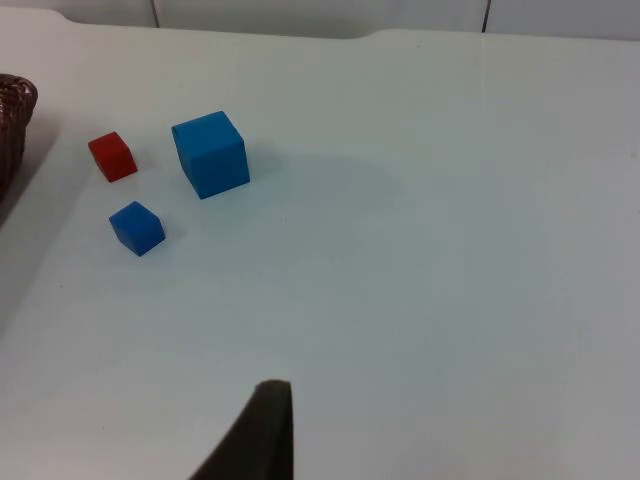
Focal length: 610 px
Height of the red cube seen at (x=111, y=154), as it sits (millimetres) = 29
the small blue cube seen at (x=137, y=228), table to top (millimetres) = 28
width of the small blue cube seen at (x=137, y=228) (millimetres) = 37
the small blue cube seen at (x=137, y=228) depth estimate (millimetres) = 492
